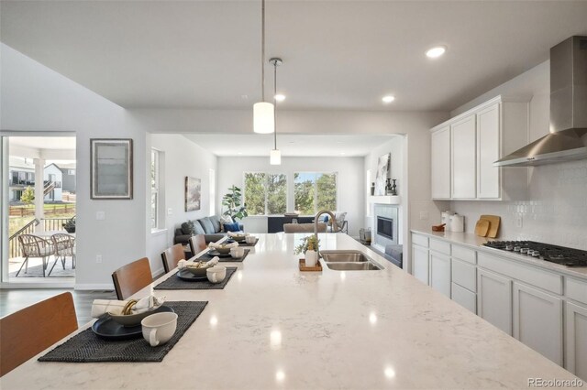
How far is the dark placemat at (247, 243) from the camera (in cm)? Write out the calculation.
Opposite edges: (238, 244), (258, 239)
True size ≈ 20.2 cm
Size in pixels = √((258 − 238)² + (244 − 239)²) = 21 px
Focal length ≈ 300 px
Distance from the camera = focal length × true size / size in pixels = 300 × 20.2 / 21 = 288.6 cm
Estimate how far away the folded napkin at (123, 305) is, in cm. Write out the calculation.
Opposite edges: (91, 309), (164, 302)
True size ≈ 25.9 cm
Size in pixels = √((164 − 91)² + (309 − 302)²) = 73 px
Distance from the camera = focal length × true size / size in pixels = 300 × 25.9 / 73 = 106.4 cm
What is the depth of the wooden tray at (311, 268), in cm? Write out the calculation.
Opposite edges: (298, 266), (322, 267)
True size ≈ 14.8 cm
Size in pixels = √((322 − 298)² + (267 − 266)²) = 24 px
Distance from the camera = focal length × true size / size in pixels = 300 × 14.8 / 24 = 185.0 cm
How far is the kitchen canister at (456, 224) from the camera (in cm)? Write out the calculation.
Opposite edges: (455, 214), (455, 232)
True size ≈ 23.5 cm
Size in pixels = 232 − 214 = 18 px
Distance from the camera = focal length × true size / size in pixels = 300 × 23.5 / 18 = 391.7 cm
